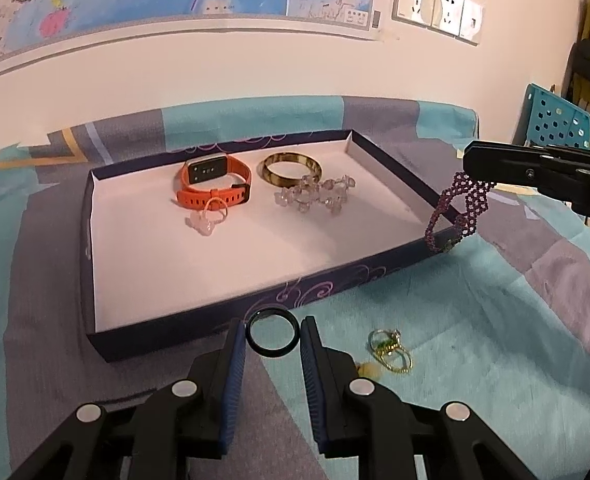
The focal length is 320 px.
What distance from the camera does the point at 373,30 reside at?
15.44 inches

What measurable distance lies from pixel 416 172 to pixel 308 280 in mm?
258

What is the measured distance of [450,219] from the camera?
270mm

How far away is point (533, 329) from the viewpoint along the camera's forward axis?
0.208 m

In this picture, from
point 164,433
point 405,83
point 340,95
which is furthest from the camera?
point 405,83

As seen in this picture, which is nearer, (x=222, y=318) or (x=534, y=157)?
(x=534, y=157)

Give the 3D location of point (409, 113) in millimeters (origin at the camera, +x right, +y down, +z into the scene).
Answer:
(202, -218, 500)

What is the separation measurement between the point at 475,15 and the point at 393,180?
461 millimetres

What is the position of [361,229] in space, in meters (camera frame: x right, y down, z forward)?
(0.058, -0.009, 0.275)

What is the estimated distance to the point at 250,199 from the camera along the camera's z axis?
0.285 m

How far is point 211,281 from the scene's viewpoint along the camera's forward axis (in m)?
0.211

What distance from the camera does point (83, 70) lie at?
10.28 inches

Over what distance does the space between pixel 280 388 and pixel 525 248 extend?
0.305 metres

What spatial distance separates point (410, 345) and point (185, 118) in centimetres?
33.2

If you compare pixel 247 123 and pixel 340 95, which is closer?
pixel 247 123

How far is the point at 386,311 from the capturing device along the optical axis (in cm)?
21.2

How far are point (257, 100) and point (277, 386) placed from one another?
1.122 ft

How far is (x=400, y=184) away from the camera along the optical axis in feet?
1.053

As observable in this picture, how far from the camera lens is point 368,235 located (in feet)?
0.884

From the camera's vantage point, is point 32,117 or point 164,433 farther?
point 32,117

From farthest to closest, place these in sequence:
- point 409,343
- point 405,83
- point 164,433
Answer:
point 405,83
point 409,343
point 164,433

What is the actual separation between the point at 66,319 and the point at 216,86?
31.4 centimetres

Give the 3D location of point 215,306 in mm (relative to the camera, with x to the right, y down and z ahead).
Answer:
(-42, 36, 163)
